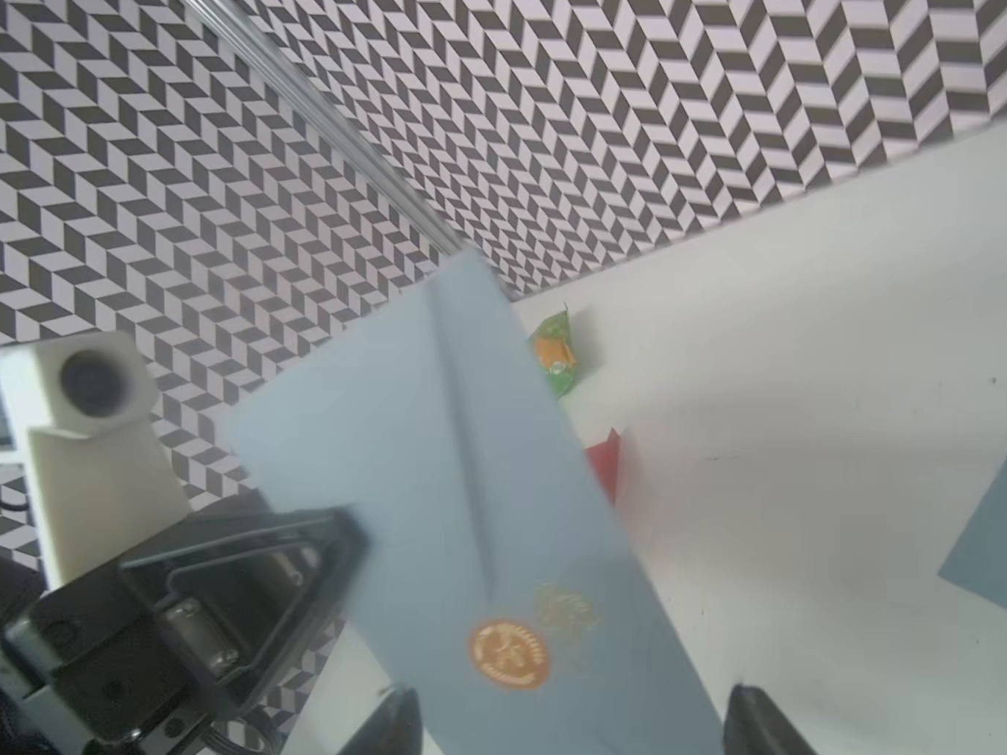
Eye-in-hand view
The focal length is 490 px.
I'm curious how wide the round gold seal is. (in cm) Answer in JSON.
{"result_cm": 2.6}
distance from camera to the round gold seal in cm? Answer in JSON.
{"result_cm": 15.7}
